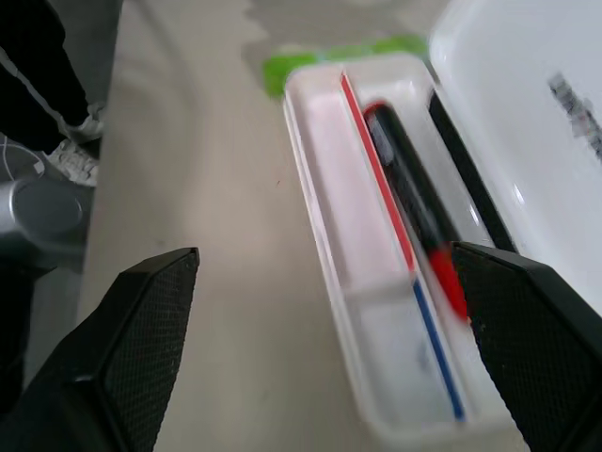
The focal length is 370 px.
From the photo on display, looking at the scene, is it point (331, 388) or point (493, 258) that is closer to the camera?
point (493, 258)

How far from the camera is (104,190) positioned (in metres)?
0.204

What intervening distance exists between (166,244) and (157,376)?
12.6 cm

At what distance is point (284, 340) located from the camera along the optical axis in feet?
0.544

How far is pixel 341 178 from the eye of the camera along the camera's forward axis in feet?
0.639

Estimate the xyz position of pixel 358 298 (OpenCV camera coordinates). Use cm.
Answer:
(2.8, 3.2, 16.5)

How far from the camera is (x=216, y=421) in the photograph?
0.152 meters

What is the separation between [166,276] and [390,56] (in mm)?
196

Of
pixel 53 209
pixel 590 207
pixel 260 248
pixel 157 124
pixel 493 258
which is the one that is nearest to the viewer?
pixel 493 258

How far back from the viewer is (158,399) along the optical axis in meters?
0.072

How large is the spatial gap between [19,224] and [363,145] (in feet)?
0.967

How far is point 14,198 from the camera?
1.027ft

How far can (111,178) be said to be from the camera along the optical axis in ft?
0.681

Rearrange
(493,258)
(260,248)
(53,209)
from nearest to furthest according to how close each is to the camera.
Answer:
1. (493,258)
2. (260,248)
3. (53,209)

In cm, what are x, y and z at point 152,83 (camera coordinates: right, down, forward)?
(-9.3, -9.2, 23.8)

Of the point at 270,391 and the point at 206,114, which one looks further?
the point at 206,114

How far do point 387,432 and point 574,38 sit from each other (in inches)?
6.73

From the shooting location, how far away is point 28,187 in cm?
32.5

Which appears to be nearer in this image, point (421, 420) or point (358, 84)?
point (421, 420)

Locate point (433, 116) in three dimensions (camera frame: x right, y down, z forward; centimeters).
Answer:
(7.7, -6.1, 20.8)

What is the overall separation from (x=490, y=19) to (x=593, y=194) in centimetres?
9.8

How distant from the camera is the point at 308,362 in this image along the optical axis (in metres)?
0.161

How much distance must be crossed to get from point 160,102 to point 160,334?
0.636 feet
